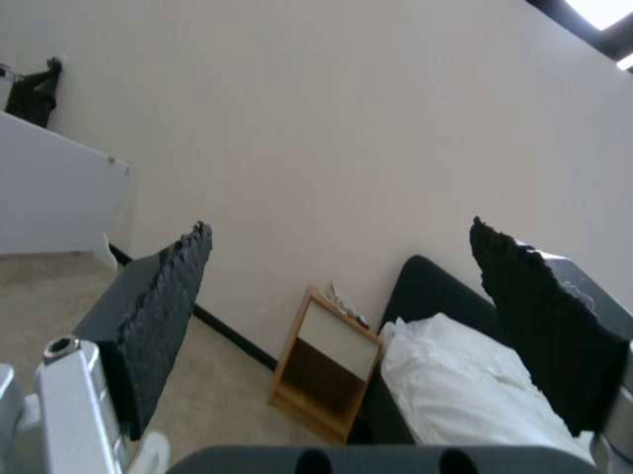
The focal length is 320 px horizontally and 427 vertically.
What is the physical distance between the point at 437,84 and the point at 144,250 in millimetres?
1820

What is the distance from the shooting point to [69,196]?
142.3cm

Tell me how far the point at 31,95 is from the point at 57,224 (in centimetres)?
72.1

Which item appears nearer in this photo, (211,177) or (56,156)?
(56,156)

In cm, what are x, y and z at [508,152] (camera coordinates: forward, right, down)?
(184.0, 110.0, -36.5)

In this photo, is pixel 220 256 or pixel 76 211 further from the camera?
pixel 220 256

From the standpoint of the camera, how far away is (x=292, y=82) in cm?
184.2

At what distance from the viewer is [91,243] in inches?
65.84

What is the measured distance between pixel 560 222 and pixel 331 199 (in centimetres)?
133.0

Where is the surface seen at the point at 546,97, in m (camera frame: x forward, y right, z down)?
(1.833, 1.316, -0.602)

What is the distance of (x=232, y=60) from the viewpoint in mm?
1846

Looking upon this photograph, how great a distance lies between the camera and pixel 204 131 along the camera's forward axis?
1850 mm

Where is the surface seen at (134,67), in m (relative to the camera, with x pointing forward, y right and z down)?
(1.853, -1.059, -0.737)

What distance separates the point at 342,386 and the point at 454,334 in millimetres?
561

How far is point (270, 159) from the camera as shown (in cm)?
184.6

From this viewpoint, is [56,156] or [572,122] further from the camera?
[572,122]

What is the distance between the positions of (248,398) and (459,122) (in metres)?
1.57

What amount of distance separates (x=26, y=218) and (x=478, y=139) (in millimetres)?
2174

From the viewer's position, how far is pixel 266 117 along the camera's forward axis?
6.061ft

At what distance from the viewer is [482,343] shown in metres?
1.52

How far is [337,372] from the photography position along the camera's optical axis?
1.57 m
